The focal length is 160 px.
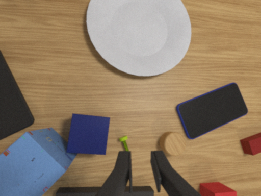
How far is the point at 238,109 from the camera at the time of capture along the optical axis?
316 mm

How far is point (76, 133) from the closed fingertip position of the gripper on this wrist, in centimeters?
12.7

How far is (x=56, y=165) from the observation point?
0.167m

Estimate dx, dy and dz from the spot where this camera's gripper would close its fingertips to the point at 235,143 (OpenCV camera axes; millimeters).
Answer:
(203, 48, 200)

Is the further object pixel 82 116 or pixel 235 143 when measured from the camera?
pixel 235 143

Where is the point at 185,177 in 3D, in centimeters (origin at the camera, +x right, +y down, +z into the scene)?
(10.0, 14.4, 28.6)

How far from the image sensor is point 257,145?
29.9 cm

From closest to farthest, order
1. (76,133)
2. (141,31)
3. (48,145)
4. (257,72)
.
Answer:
(48,145) → (76,133) → (141,31) → (257,72)

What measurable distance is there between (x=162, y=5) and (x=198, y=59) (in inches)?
5.12

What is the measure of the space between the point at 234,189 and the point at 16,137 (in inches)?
15.71

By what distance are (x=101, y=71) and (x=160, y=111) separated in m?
0.130

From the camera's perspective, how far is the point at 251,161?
315 mm

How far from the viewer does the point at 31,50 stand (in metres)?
0.265

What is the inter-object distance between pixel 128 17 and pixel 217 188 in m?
0.346

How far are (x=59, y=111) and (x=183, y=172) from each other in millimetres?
244

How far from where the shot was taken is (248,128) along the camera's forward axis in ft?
1.064

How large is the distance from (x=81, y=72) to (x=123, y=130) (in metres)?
0.126

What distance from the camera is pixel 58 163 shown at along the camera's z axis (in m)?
0.168

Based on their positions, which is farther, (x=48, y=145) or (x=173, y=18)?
(x=173, y=18)

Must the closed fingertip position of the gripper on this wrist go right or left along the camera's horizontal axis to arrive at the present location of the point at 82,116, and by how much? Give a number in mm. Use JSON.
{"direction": "left", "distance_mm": 74}

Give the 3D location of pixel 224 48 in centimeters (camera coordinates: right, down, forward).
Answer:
(20.3, -10.7, 33.9)

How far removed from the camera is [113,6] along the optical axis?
29.6 centimetres

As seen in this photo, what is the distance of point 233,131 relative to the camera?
31.6 centimetres

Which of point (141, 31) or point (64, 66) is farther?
point (141, 31)

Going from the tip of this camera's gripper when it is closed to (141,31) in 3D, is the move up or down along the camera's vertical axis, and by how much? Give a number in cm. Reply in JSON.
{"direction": "up", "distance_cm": 17.0}

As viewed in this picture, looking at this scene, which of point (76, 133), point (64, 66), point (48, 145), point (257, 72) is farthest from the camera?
point (257, 72)

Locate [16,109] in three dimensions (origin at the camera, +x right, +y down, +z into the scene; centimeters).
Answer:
(-17.5, 1.8, 24.2)
